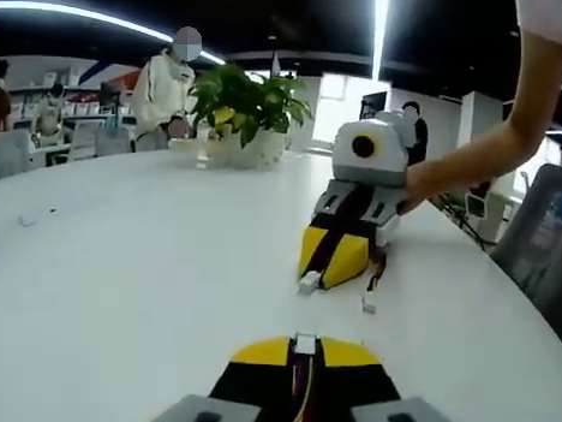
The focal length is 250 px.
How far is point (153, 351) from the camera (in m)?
0.10
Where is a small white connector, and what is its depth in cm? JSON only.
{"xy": [306, 285], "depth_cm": 17.5}
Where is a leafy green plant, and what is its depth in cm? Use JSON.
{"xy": [234, 101], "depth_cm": 60.6}
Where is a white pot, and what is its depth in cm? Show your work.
Pixel: (261, 155)
Edge pixels: (227, 149), (284, 149)
Span in pixels = 284 - 227 = 57 px
Physical span ≈ 16.4 cm
Distance = focal length × physical span / span in pixels = 250 × 16.4 / 57 = 71.9 cm
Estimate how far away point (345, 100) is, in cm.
493.1
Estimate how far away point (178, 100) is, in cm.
118.9
